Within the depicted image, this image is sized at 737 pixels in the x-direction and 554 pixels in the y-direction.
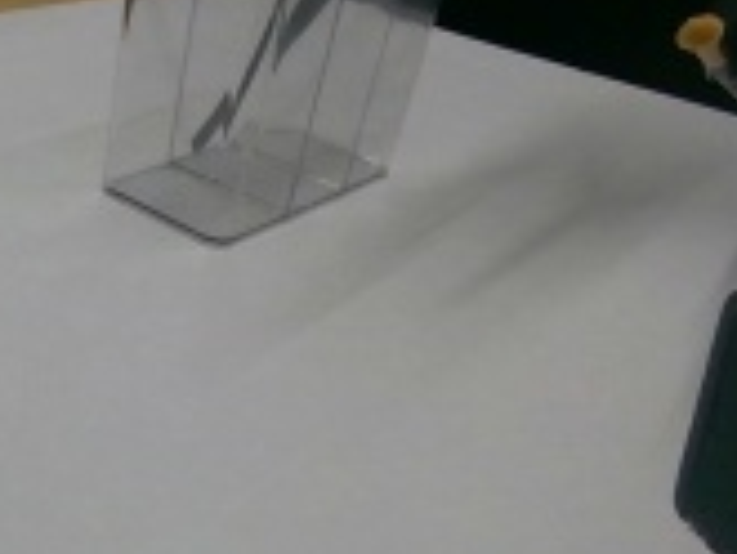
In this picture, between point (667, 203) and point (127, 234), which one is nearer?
point (127, 234)

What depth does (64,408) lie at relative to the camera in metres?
0.242

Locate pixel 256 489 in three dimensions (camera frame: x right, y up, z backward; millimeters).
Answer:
(-27, -52, -236)

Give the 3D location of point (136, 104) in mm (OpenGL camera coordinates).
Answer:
(-82, 61, -341)

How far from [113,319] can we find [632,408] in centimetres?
16.0

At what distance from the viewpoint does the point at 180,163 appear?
34.0cm

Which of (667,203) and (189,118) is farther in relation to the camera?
(667,203)

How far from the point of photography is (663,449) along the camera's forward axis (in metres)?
0.302

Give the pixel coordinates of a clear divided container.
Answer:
(270, 73)

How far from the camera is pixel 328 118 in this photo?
0.368m

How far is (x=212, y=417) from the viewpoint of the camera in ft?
0.840

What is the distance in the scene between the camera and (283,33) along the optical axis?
31.7cm

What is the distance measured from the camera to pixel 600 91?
64.7cm

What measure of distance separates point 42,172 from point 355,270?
127mm

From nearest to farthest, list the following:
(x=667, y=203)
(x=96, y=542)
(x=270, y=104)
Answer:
1. (x=96, y=542)
2. (x=270, y=104)
3. (x=667, y=203)

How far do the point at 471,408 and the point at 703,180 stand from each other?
0.280 m

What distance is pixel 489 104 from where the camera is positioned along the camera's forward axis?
0.574 metres

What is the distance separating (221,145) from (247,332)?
0.071m
